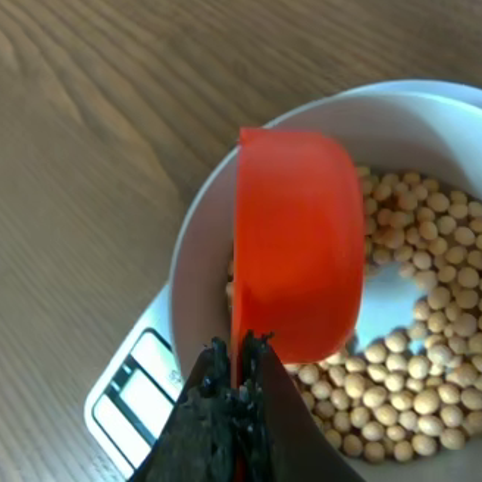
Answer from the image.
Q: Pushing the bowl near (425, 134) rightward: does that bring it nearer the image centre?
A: no
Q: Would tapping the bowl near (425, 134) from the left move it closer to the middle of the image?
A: no
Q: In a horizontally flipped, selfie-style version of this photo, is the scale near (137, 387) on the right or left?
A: right
